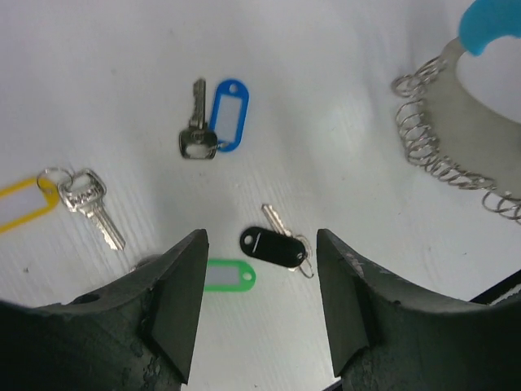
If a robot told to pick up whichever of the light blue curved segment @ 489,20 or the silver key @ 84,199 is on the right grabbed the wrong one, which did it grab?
The silver key.
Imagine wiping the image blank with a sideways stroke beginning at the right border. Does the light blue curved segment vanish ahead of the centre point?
Yes.
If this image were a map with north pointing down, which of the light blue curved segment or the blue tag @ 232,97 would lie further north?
The blue tag.
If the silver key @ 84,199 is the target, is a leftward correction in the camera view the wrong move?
No.
